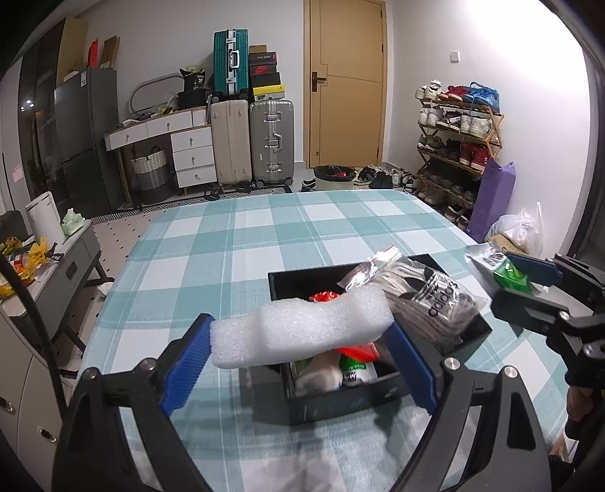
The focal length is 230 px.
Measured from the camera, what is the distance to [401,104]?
192.3cm

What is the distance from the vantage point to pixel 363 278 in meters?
0.20

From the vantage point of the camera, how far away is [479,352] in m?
0.20

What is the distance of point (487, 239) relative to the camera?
1.00m

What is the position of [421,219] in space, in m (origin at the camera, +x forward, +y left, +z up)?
(0.473, -0.271, 0.073)

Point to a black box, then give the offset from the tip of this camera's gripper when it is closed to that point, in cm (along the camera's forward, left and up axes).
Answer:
(340,401), offset (-0.2, -2.6, -6.4)

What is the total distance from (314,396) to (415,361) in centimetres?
6.6

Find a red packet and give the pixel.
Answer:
(325, 297)

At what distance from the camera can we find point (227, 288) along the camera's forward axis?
0.29m

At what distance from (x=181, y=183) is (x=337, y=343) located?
2012 mm

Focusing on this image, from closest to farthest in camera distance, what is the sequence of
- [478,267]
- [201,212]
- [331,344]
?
1. [331,344]
2. [478,267]
3. [201,212]

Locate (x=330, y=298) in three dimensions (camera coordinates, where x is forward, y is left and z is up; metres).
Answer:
(0.194, -0.025, -0.039)

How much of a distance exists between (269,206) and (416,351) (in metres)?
0.47

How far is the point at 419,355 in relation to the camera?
0.252ft

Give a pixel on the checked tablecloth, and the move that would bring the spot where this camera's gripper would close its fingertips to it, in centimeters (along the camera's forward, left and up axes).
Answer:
(246, 242), offset (25.5, 9.2, 5.0)

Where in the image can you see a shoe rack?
[458,140]

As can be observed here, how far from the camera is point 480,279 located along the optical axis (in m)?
0.30

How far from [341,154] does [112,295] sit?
2.50m

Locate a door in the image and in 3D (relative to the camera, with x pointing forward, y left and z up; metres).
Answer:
(346, 83), at (1.897, -0.466, 1.721)

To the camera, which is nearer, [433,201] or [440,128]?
[440,128]

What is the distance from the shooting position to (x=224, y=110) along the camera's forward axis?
146.2cm

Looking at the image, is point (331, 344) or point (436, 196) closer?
point (331, 344)
